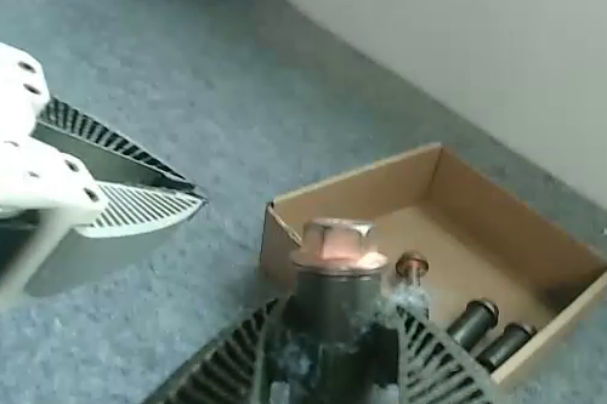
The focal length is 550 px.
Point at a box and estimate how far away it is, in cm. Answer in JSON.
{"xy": [489, 246], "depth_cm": 39.1}
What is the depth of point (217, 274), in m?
0.319
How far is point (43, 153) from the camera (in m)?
0.123
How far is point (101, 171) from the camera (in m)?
0.175
